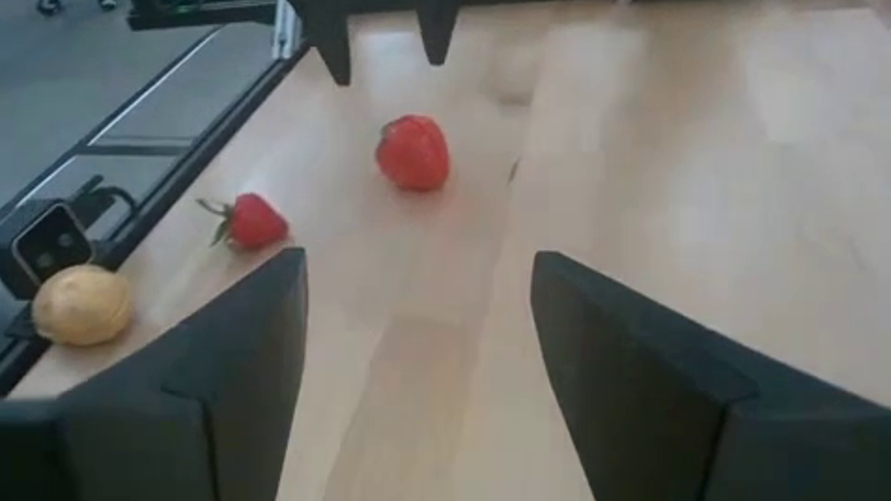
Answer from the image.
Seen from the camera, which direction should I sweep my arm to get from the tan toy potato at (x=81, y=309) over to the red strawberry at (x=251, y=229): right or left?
right

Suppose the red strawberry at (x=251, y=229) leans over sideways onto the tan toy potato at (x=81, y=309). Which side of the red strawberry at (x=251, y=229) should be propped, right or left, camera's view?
left

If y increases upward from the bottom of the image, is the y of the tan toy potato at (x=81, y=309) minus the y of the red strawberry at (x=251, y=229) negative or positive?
negative

